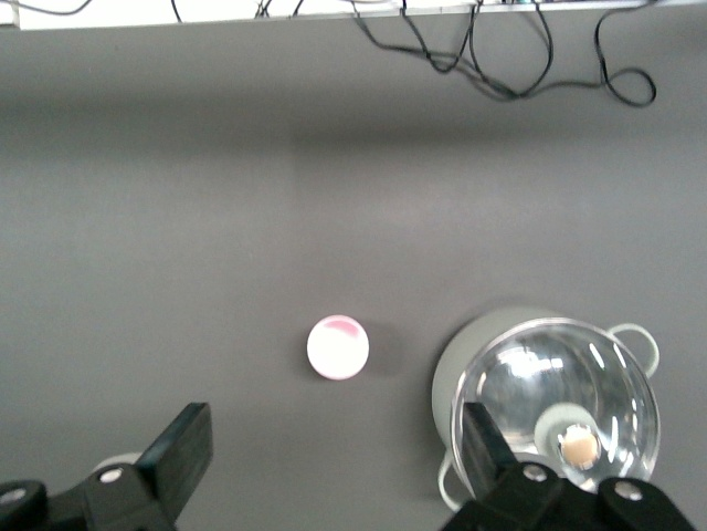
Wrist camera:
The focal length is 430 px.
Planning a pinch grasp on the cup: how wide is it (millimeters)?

A grasp on the cup requires a jaw opening of about 84 mm.

